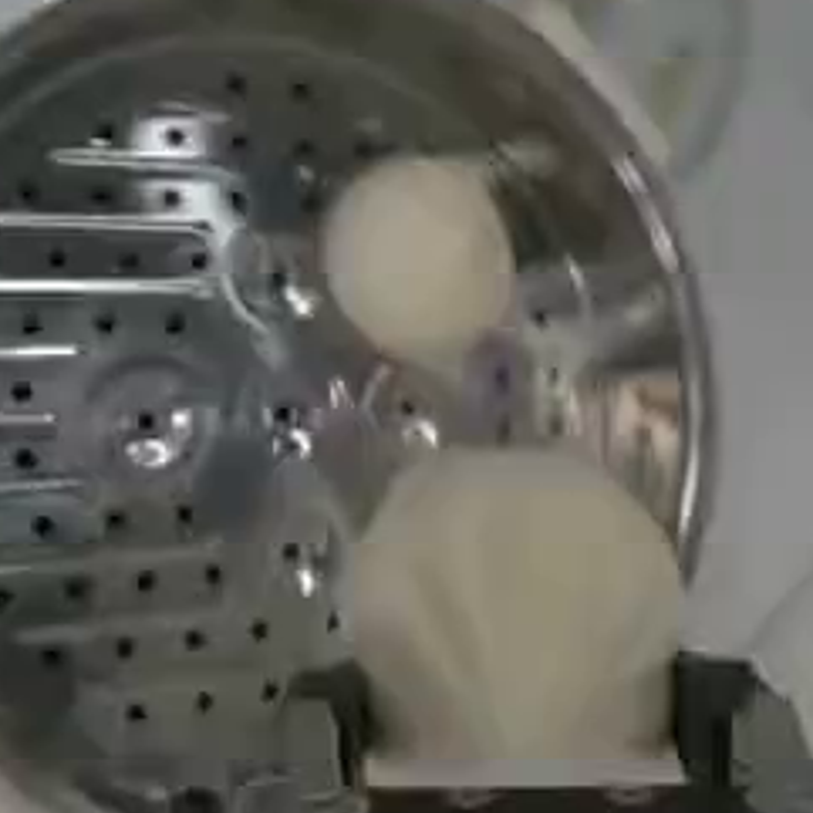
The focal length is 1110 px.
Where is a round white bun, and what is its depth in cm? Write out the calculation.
Location: (416, 254)
Opposite edges: (418, 156), (418, 366)
Span in the image = 366 - 156 = 210 px
Real span ≈ 7.2 cm
Depth = focal length * real span / span in the image = 1110 * 7.2 / 210 = 38.1 cm
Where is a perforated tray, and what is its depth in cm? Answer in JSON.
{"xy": [106, 430], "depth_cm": 39.3}
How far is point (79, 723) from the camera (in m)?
0.383
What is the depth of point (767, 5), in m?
0.730
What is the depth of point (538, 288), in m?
0.461
